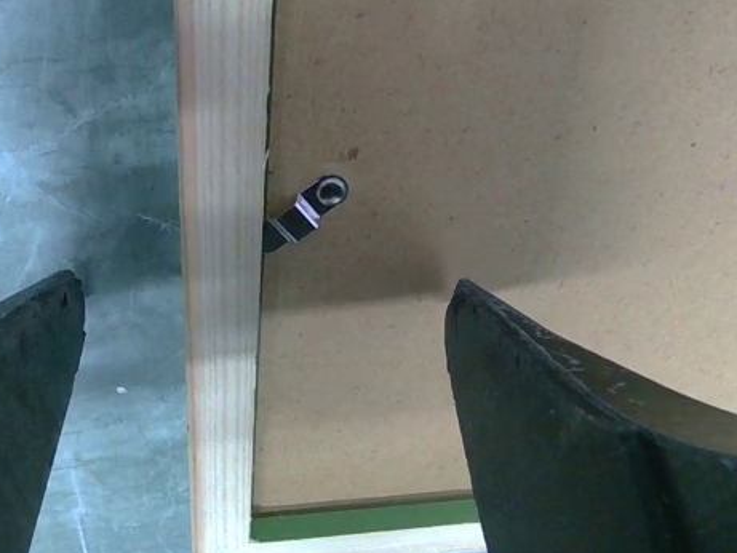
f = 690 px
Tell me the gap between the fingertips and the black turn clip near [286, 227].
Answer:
About 18 millimeters.
